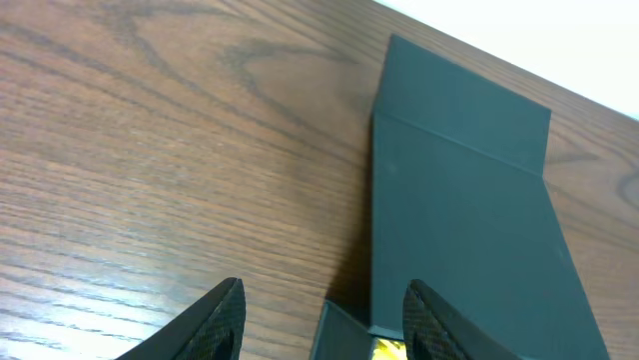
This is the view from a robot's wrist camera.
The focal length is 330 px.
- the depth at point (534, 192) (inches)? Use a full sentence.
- The camera sees point (534, 192) at a depth of 12.3in.
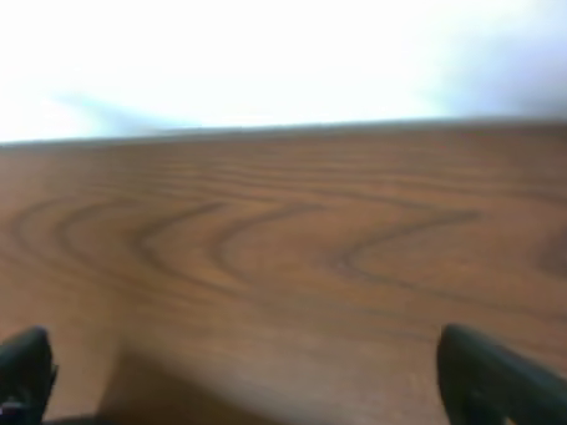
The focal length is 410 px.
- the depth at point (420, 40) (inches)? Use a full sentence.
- The camera sees point (420, 40) at a depth of 10.3in.
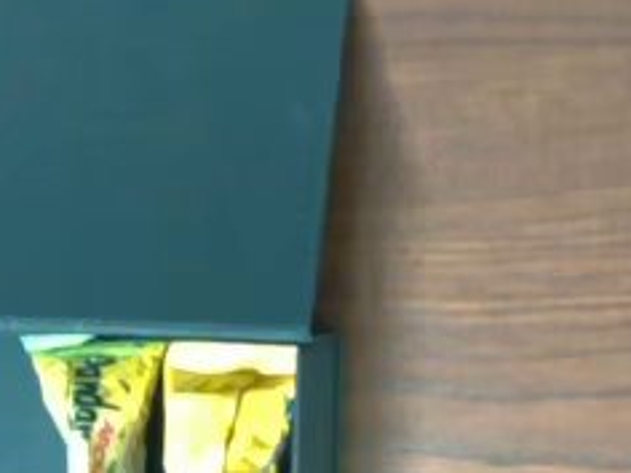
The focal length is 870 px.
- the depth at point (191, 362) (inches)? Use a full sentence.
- The camera sees point (191, 362) at a depth of 14.2in.
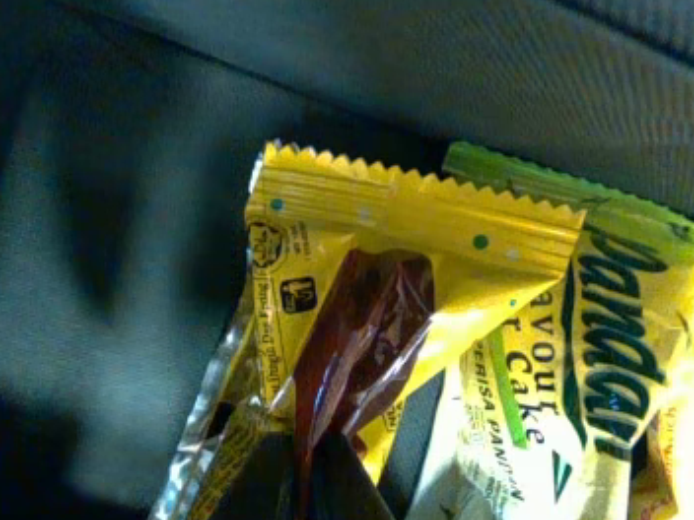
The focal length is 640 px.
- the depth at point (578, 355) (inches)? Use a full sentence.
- The camera sees point (578, 355) at a depth of 3.9in.
